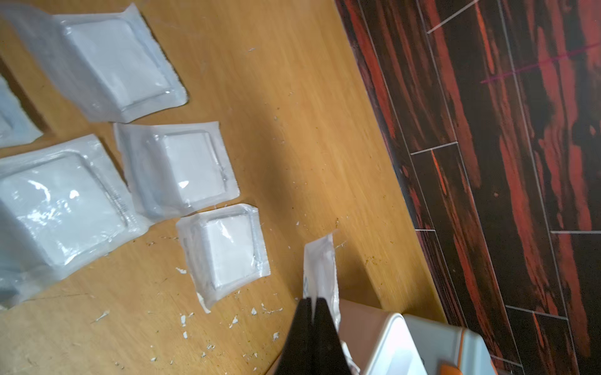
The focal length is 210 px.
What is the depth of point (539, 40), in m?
0.33
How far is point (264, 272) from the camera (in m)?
0.29
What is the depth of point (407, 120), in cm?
51.4
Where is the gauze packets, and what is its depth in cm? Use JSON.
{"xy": [179, 168], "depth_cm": 24.5}
